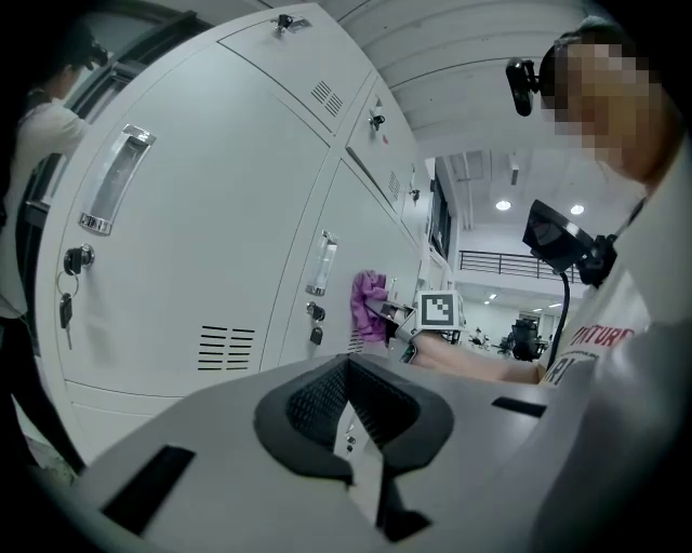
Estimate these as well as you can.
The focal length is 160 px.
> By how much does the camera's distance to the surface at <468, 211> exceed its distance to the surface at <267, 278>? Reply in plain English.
Taking the surface at <267, 278> as the reference, the surface at <468, 211> is farther away by 483.0 cm.
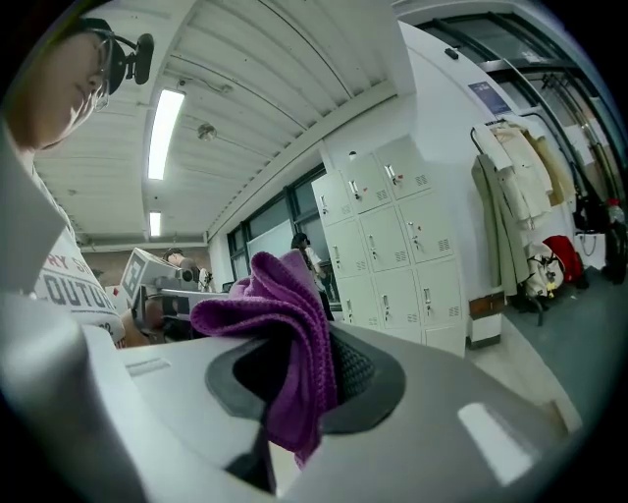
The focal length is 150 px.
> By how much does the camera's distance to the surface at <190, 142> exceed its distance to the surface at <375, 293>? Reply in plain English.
Taking the surface at <375, 293> as the reference, the surface at <190, 142> is farther away by 25.8 cm.
